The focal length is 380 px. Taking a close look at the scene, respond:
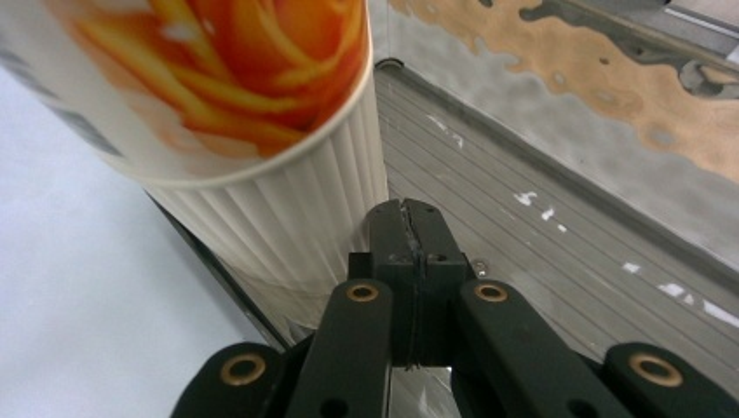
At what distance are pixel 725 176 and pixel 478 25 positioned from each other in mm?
114

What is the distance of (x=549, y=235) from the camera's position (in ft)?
0.570

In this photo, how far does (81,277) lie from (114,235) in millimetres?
24

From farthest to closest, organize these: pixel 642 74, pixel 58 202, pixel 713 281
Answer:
1. pixel 58 202
2. pixel 713 281
3. pixel 642 74

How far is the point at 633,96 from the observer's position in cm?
14.2

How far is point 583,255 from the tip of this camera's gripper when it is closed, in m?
0.104

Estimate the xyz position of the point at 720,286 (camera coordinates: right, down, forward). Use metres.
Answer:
(0.145, 0.032, 0.155)

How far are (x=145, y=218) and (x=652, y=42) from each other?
9.16 inches

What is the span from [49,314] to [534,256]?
22.6 cm

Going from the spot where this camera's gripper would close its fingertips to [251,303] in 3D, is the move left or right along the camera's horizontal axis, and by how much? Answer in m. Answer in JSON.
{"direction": "left", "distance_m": 0.061}

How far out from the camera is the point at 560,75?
0.160 metres

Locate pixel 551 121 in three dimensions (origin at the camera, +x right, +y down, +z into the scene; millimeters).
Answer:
(87, -42, 180)

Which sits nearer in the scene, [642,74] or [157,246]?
[642,74]

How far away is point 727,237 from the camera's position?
0.152m

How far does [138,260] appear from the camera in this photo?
0.186m

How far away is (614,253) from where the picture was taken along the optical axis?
0.546 ft

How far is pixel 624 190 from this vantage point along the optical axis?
0.572 feet

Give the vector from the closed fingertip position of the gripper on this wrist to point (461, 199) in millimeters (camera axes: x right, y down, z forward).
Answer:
(37, -11, 75)

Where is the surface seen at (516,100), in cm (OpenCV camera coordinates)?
(7.3, -5.4, 18.7)

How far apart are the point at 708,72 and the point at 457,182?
0.101 m

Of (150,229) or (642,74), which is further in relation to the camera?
(150,229)

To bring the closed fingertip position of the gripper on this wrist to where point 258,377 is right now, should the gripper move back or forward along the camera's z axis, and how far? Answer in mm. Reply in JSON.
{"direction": "back", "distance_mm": 57}

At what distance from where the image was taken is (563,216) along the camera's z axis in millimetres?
177

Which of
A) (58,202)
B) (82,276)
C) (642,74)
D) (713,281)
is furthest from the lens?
(58,202)

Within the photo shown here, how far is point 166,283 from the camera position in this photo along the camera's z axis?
179mm

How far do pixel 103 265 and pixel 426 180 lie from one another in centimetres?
16.7
